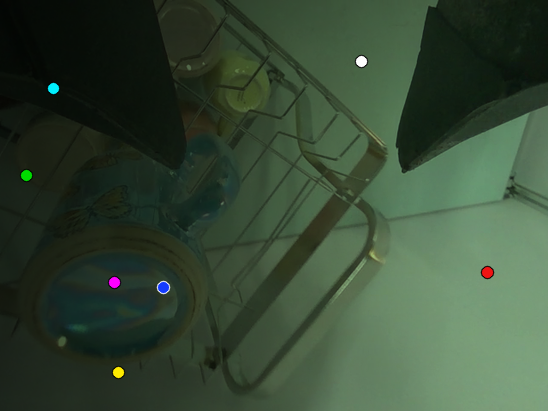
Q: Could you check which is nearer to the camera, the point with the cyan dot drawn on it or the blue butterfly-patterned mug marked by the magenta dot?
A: point with the cyan dot drawn on it
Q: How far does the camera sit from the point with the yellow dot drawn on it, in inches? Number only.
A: 19.0
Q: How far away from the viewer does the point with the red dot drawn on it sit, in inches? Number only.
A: 25.8
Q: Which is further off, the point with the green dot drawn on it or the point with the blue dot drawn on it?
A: point with the green dot drawn on it
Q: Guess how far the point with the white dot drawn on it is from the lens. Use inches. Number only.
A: 25.1
